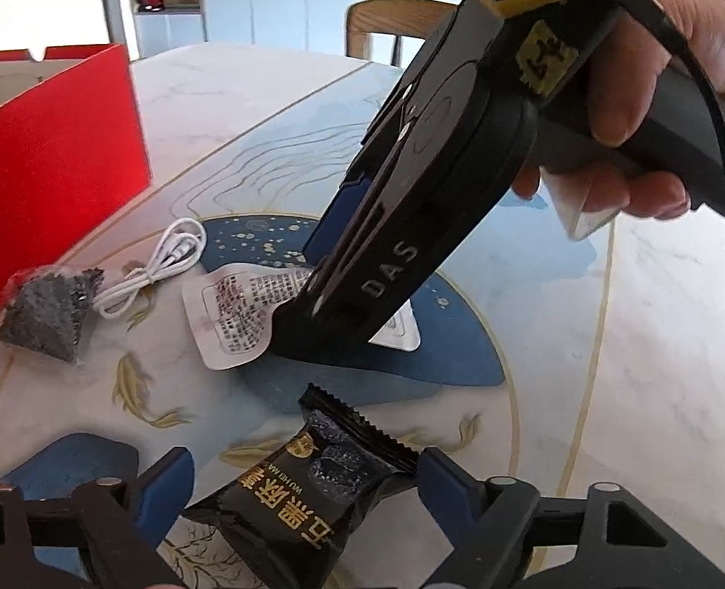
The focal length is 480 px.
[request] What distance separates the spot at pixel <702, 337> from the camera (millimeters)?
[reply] 245mm or so.
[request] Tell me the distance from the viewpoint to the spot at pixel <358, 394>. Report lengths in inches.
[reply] The spot at pixel <358, 394> sits about 7.8in away.
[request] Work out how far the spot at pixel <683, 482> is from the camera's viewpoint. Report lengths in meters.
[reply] The spot at pixel <683, 482> sits about 0.176m away.
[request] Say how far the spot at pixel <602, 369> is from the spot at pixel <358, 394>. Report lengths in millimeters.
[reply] Somewhere around 127mm.
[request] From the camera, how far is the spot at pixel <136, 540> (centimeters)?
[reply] Roughly 6.6cm.
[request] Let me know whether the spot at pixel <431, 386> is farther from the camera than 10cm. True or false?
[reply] True
